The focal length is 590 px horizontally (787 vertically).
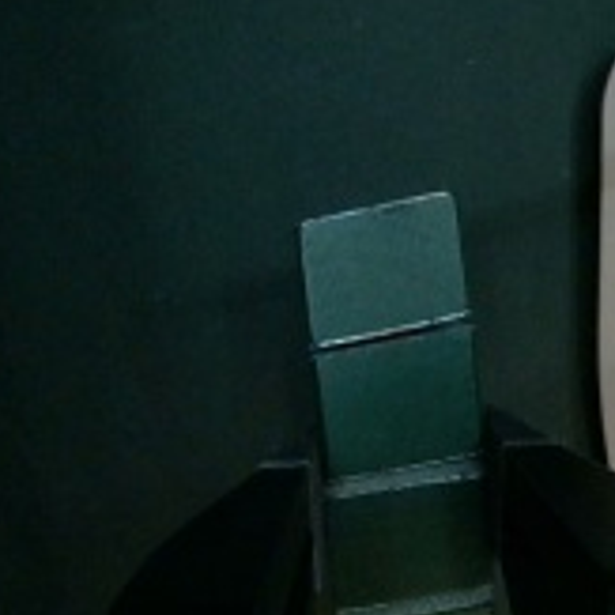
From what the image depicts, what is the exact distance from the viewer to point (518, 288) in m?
0.18

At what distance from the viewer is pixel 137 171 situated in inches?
7.82

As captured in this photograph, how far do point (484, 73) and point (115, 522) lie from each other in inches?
6.50

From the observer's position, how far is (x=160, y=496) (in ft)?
0.67

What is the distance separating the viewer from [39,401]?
208 mm

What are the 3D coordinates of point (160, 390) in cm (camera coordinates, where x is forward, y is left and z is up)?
(20.2, 4.8, -2.1)

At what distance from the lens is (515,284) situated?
184 mm

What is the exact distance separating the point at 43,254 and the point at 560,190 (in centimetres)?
16.8

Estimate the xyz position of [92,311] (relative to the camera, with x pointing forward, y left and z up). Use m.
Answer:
(0.203, 0.070, -0.001)

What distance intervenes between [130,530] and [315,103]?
12.4 cm

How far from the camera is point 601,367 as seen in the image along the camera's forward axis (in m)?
0.18

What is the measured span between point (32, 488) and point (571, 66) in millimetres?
206

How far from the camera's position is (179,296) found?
19.9 centimetres

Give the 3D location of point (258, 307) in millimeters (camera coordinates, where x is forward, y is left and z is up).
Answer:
(196, 15, 0)

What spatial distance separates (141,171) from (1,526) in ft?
0.34

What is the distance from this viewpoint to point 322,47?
18.8cm

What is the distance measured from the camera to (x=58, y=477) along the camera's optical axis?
0.685 feet

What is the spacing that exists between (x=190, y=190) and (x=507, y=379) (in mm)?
112
